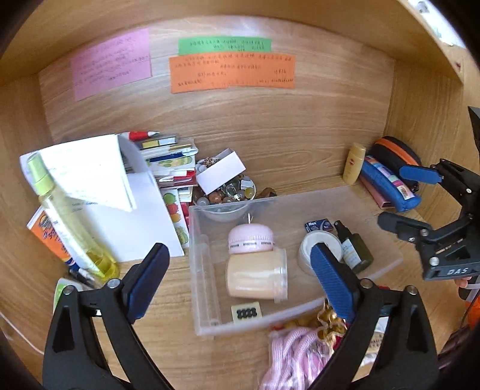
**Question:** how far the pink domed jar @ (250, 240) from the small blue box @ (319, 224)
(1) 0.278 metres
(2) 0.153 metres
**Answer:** (2)

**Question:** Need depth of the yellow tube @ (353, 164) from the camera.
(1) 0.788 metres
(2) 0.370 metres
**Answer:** (2)

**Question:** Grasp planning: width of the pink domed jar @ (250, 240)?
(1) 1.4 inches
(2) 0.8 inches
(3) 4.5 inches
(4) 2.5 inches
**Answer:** (1)

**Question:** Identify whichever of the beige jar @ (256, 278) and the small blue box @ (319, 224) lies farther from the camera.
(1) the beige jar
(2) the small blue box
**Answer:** (2)

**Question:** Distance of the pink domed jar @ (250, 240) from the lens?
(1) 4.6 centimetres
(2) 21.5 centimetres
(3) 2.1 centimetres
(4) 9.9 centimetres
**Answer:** (2)

